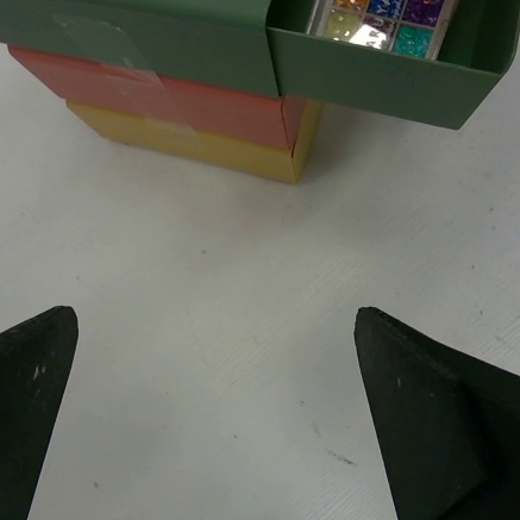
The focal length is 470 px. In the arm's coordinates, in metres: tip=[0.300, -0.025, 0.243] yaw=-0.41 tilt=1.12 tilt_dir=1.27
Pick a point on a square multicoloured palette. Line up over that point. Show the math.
Square multicoloured palette: pixel (399, 13)
Spot straight below the gripper: (289, 350)
Offset right in the picture: about 0.079 m
Offset up in the picture: about 0.166 m
Picture right, in the arm's axes = (cos(yaw), sin(yaw)) = (cos(-0.41), sin(-0.41)) = (0.917, -0.399)
Picture up, in the arm's axes = (-sin(yaw), cos(yaw)) = (0.399, 0.917)
Move = offset right * picture right + offset up * picture up = 0.079 * (0.917, -0.399) + 0.166 * (0.399, 0.917) = (0.139, 0.121) m
Target = tip + move = (0.300, -0.025) + (0.139, 0.121) = (0.439, 0.096) m
Length of the move = sqrt(0.139^2 + 0.121^2) = 0.184 m
Lined up to begin with (within 0.02 m)? 0.184 >= 0.02, so no
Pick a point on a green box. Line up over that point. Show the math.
Green box: pixel (230, 31)
Spot straight below the gripper: (289, 350)
Offset right in the picture: about -0.003 m
Offset up in the picture: about 0.136 m
Picture right, in the arm's axes = (cos(yaw), sin(yaw)) = (cos(-0.41), sin(-0.41)) = (0.917, -0.399)
Picture up, in the arm's axes = (-sin(yaw), cos(yaw)) = (0.399, 0.917)
Move = offset right * picture right + offset up * picture up = -0.003 * (0.917, -0.399) + 0.136 * (0.399, 0.917) = (0.052, 0.126) m
Target = tip + move = (0.300, -0.025) + (0.052, 0.126) = (0.352, 0.101) m
Length of the move = sqrt(0.052^2 + 0.126^2) = 0.136 m
Lined up to begin with (within 0.02 m)? 0.136 >= 0.02, so no
